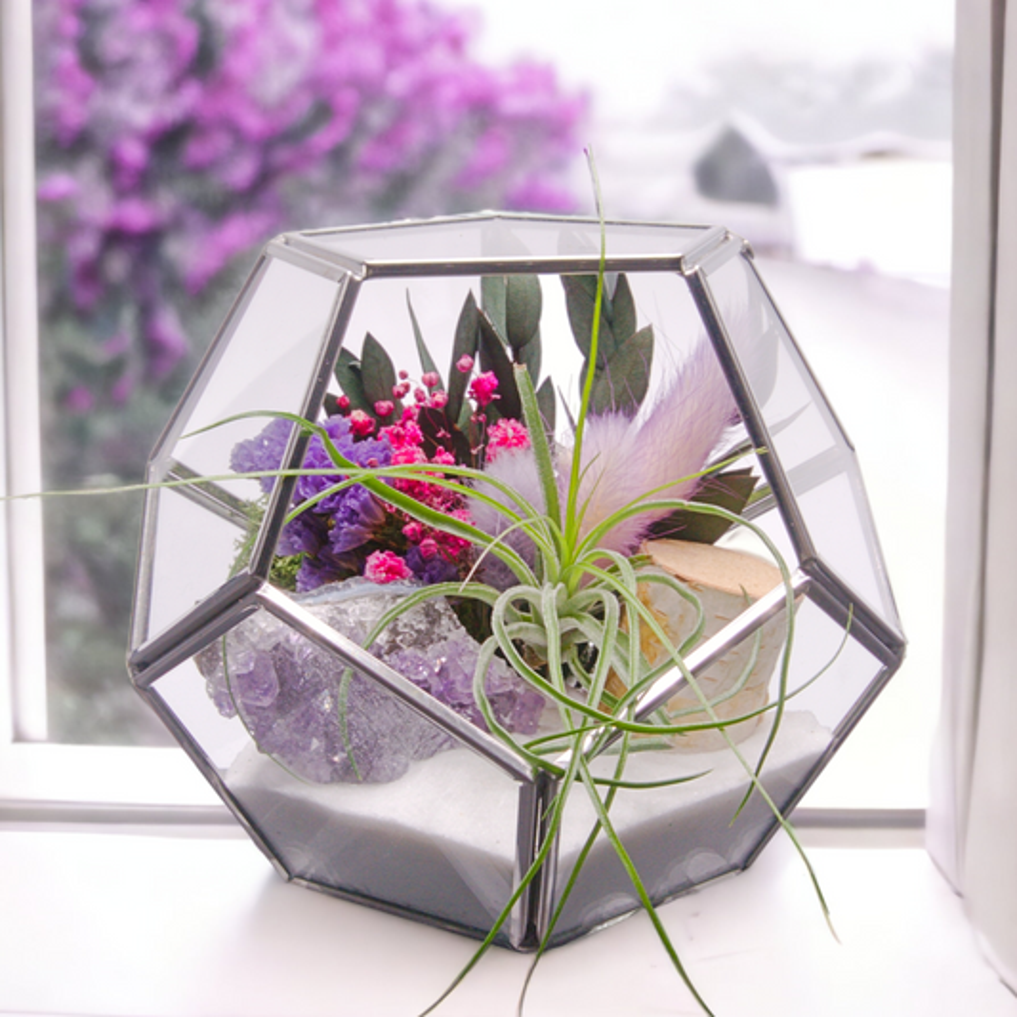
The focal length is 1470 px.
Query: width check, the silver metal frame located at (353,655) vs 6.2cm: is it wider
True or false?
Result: true
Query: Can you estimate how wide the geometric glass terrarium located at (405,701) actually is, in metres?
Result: 0.162m
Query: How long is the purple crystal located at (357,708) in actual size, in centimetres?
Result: 7.0cm
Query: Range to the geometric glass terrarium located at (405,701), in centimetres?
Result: 29.7cm
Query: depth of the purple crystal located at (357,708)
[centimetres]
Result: 30.9cm
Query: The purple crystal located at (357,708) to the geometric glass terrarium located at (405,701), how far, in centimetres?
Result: 1.7cm
